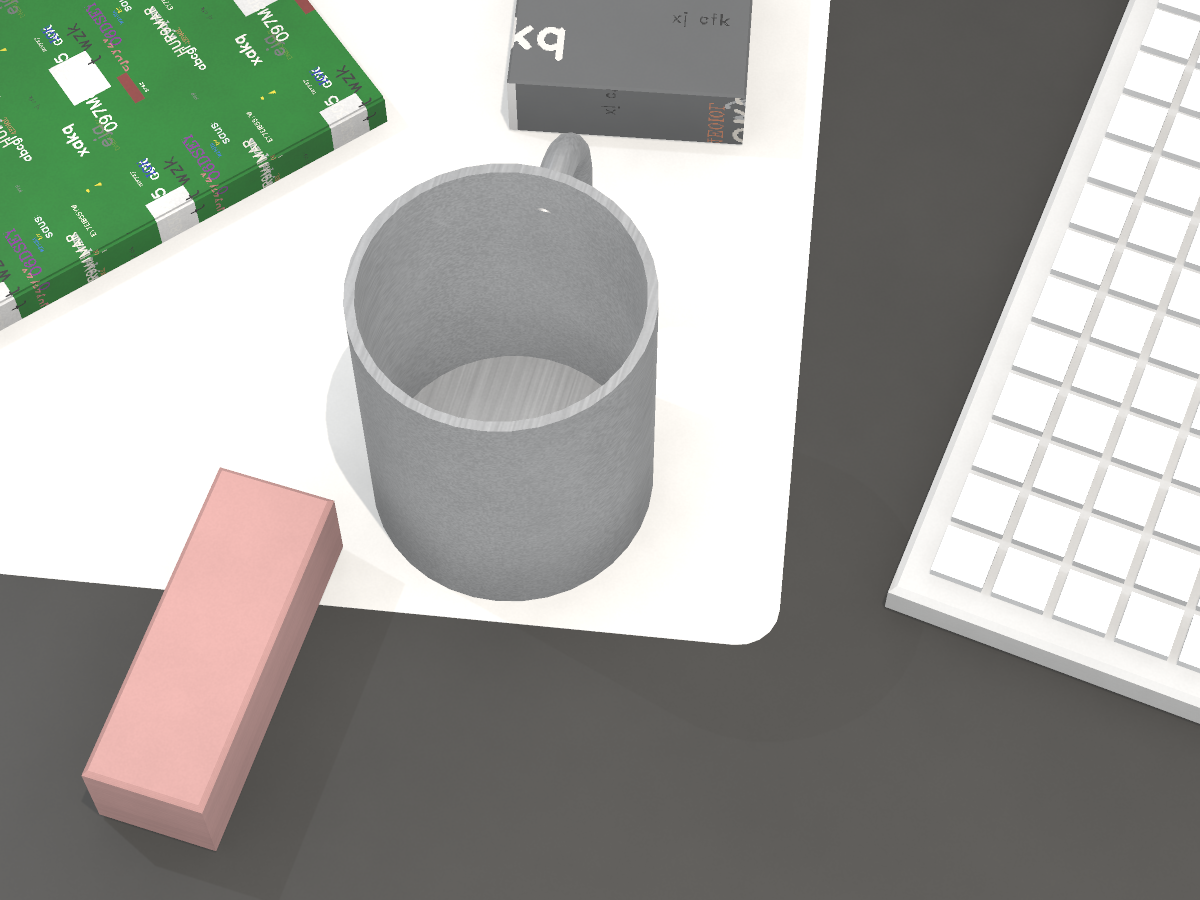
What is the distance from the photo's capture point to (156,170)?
859 millimetres

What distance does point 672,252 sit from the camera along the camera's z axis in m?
0.86

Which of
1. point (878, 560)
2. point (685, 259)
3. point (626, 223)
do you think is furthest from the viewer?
point (685, 259)

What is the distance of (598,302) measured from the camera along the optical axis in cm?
78.9

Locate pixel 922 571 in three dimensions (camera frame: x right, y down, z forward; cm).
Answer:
(9.6, 3.6, 78.8)

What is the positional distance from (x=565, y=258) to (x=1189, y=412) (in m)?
0.20

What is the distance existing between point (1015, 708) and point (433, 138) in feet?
0.89

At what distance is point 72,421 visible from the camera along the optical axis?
829 millimetres

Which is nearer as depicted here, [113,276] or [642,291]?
[642,291]

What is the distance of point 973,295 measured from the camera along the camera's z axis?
0.85 meters

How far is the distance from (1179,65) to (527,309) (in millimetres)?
237

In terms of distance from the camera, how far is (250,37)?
0.88m

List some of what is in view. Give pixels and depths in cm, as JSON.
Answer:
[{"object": "block", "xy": [215, 659], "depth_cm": 75.4}]

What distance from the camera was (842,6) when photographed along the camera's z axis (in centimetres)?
90.7

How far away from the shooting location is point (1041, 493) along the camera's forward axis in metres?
0.80

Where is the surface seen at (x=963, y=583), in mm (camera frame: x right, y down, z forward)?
(107, 39, 784)

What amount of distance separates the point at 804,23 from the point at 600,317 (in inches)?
6.53

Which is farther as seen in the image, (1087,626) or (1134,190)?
(1134,190)
